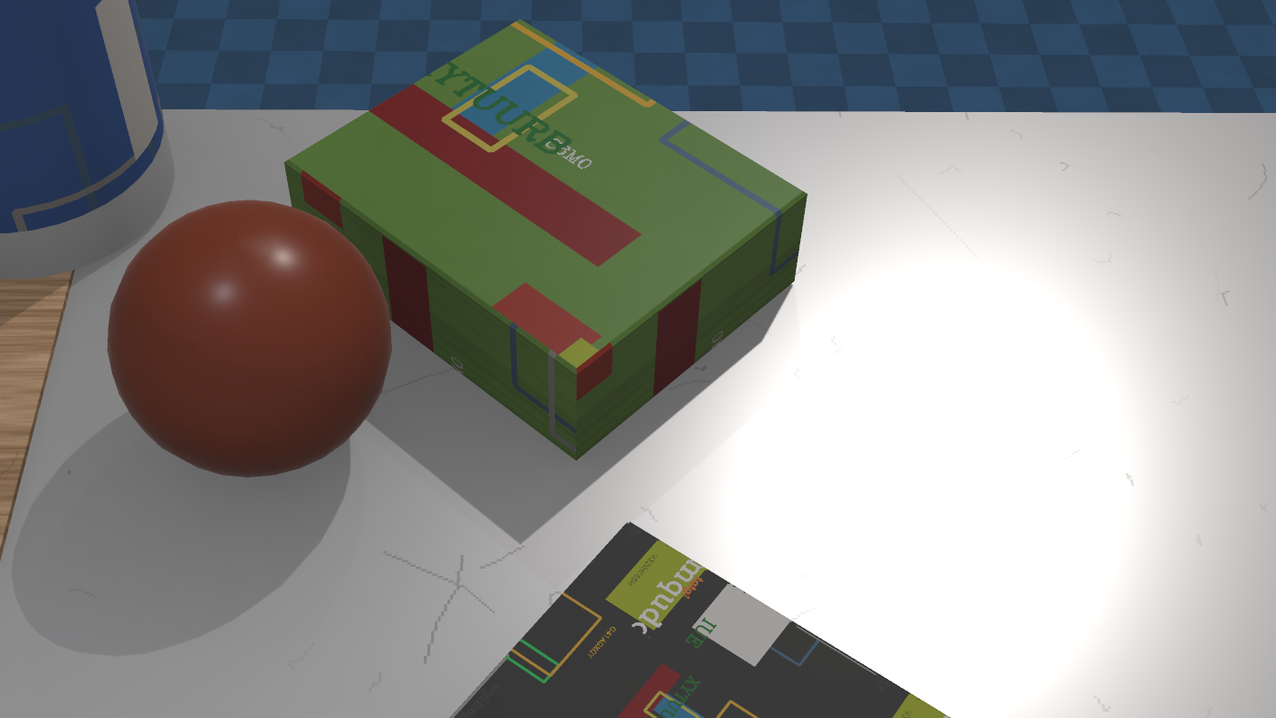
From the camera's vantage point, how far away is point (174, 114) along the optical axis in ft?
1.38

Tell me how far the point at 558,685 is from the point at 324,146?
0.464 feet

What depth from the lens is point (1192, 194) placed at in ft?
1.35

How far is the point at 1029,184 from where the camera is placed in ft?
1.36

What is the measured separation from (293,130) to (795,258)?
0.14m

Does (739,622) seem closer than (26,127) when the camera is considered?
Yes

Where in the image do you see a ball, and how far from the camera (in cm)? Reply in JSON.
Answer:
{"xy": [249, 338], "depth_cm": 30.4}

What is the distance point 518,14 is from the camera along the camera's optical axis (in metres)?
1.70

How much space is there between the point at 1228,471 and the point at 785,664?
0.12 m

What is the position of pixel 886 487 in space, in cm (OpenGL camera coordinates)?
(5.4, -2.8, -34.7)

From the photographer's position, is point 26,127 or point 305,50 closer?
point 26,127

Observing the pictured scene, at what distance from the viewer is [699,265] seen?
348 millimetres

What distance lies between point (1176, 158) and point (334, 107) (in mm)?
1259

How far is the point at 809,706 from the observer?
0.983ft

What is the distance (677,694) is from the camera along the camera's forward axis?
300 mm

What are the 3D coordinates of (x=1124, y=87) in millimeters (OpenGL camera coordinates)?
(497, 278, -1647)

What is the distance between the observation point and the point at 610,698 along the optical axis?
300 mm
